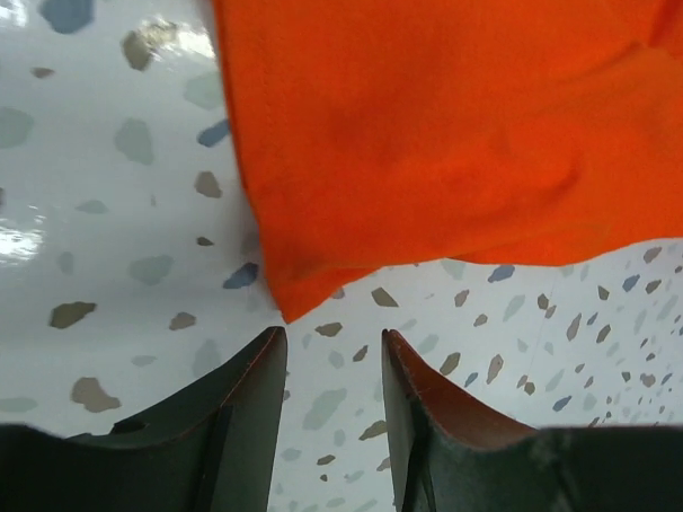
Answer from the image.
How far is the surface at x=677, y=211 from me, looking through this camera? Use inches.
The depth is 10.9 in.

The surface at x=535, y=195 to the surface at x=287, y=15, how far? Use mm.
They're about 138 mm apart.

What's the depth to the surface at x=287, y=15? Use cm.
Its depth is about 15.1 cm.

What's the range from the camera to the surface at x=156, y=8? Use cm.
Its depth is about 14.2 cm.

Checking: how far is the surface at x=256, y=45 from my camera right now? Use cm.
It's 15.1 cm away.

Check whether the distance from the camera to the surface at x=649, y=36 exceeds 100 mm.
Yes.

